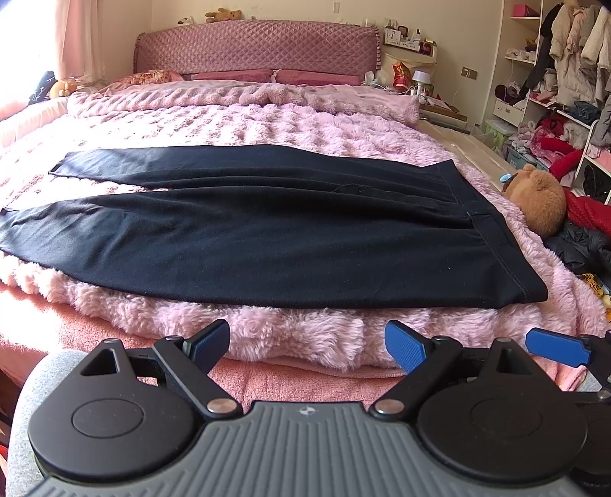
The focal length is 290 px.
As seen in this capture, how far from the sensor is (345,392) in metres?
0.21

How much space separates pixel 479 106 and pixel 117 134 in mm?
2796

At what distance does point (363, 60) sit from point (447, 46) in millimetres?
863

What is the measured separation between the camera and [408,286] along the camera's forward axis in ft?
0.83

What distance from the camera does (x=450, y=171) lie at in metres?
0.47

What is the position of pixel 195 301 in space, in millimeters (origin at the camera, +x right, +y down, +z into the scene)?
(-102, 42, 246)

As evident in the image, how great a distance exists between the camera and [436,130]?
3.729 feet

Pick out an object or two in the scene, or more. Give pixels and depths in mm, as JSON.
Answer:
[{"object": "brown teddy bear", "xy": [539, 199], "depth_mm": 427}, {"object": "waistband", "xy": [492, 237], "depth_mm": 316}, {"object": "pink fluffy blanket", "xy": [290, 126], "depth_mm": 651}]

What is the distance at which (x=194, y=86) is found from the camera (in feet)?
3.38

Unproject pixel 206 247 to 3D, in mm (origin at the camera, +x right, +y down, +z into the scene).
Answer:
(-112, -8, 305)

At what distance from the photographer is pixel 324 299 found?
0.804ft

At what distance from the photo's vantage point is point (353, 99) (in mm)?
985

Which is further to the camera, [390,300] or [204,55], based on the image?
[204,55]

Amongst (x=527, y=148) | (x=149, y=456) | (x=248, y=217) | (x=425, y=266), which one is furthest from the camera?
(x=527, y=148)

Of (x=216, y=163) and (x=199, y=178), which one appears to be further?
(x=216, y=163)

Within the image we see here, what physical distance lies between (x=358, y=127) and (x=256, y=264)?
505mm

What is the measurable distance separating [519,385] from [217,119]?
0.84m

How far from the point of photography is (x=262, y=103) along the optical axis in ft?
2.95
